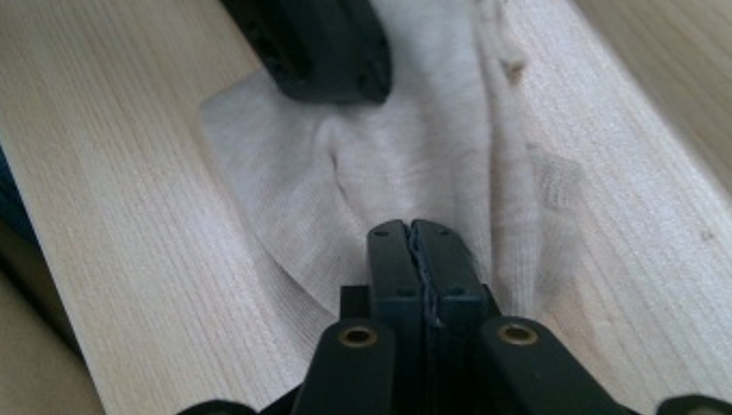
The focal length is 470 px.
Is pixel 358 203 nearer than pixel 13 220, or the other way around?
pixel 358 203

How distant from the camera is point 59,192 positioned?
5.66 inches

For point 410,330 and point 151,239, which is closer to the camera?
point 410,330

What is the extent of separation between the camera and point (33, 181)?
5.73 inches

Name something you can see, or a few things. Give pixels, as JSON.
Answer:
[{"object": "cloth", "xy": [418, 151]}]

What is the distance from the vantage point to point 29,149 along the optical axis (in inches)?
5.85

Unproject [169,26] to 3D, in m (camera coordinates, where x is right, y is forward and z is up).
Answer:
(-0.062, 0.149, 0.057)

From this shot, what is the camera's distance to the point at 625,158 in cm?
11.9

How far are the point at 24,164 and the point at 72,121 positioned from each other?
2.0 centimetres

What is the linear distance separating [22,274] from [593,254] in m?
0.199

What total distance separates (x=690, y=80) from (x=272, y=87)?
111 millimetres

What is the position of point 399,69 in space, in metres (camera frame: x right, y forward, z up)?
(0.008, 0.119, 0.035)

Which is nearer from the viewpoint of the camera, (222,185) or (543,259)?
(543,259)

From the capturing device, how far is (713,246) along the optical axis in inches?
4.40

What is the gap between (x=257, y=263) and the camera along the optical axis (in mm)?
129

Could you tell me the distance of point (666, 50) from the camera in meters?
0.123

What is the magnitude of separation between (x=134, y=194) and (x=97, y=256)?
0.83 inches

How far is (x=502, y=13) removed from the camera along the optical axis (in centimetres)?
13.2
